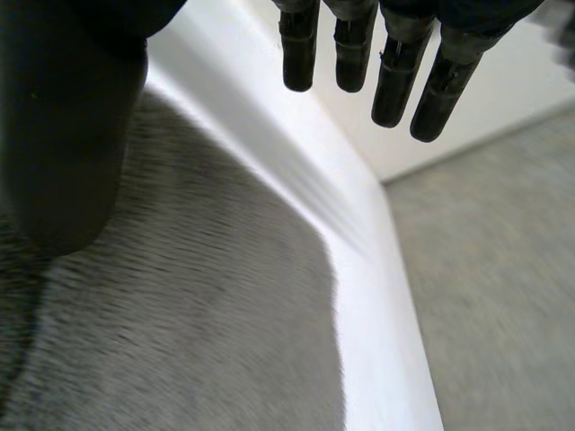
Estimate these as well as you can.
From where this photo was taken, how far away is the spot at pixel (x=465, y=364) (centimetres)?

Maybe 63.6 centimetres.

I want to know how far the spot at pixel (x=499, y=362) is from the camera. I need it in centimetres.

The spot at pixel (x=499, y=362) sits about 60.7 centimetres away.

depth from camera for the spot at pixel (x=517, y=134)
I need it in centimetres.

Approximately 80.5 centimetres.

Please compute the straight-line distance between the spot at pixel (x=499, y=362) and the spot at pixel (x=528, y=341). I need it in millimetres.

I get 59 millimetres.

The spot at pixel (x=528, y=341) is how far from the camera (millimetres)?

Maybe 599 millimetres.

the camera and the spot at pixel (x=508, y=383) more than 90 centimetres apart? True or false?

false

